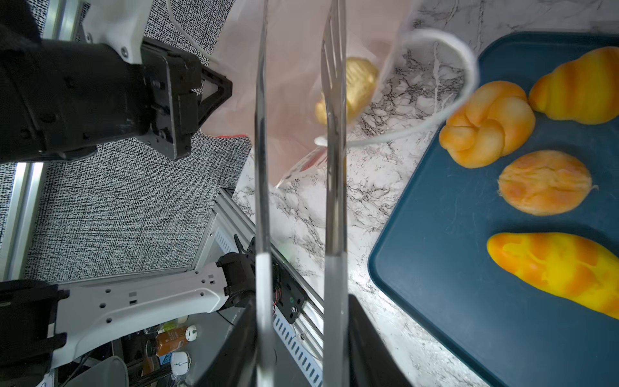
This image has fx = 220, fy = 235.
Which side of the round bun @ <545, 183> is its far side from the gripper, left or right, as the camera sees it?
right
If an object sitting exactly at the photo's centre swapped places with the blue tray @ <525, 336>, which way would that object move, right or left?
right
If grasping right here misses the round bun @ <545, 183>, was the gripper too far to the left or right in the camera view?
left
